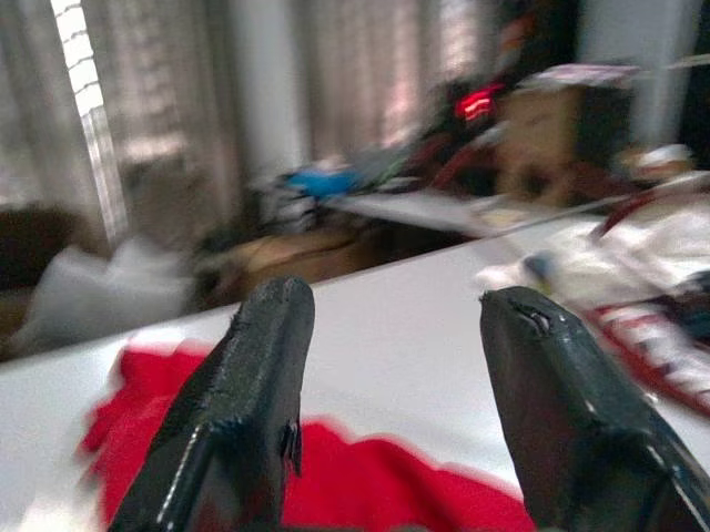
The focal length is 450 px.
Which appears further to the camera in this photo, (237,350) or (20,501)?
(20,501)

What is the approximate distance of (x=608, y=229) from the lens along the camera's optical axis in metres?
0.606

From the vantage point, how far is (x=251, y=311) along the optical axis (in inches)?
3.17

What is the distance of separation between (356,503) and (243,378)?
0.237 metres

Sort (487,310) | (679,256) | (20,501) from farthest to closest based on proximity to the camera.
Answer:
(679,256)
(20,501)
(487,310)

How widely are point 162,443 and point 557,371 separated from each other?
55 millimetres

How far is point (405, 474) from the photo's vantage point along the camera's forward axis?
10.97 inches

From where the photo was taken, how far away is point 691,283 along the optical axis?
1.569 ft

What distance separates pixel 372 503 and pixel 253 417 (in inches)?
9.27

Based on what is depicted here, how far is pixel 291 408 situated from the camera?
0.249 feet

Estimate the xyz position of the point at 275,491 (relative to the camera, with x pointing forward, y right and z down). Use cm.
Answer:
(7.0, -1.2, 3.4)

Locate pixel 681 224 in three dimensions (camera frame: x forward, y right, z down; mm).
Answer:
(555, 397, -51)

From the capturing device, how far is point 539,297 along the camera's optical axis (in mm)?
85

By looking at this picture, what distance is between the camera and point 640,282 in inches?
20.10

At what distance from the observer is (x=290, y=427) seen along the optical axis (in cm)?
7.4

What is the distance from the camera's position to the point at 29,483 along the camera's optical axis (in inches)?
15.76

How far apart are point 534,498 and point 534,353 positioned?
0.024 meters

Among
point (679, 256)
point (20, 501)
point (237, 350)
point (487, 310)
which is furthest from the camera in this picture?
point (679, 256)

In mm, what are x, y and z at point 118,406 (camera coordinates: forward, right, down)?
(437, -224, 133)

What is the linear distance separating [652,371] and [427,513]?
1.091 ft

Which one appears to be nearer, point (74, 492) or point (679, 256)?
point (74, 492)

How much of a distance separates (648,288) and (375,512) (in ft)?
1.369

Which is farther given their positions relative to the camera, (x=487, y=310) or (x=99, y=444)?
(x=99, y=444)
